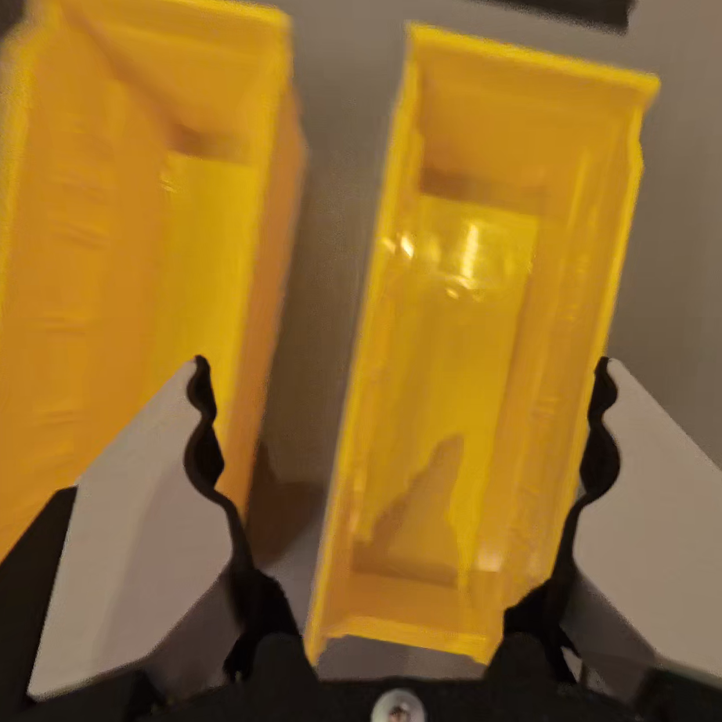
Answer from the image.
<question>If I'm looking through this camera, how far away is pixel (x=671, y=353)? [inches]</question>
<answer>11.3 inches</answer>
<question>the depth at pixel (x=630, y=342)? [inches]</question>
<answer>11.4 inches</answer>
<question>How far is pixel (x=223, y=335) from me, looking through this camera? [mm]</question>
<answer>311 millimeters</answer>
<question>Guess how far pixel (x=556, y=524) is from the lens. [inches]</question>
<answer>7.8 inches</answer>
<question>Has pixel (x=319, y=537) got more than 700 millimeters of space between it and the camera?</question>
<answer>nope</answer>
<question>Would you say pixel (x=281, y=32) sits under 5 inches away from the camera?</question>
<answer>nope</answer>
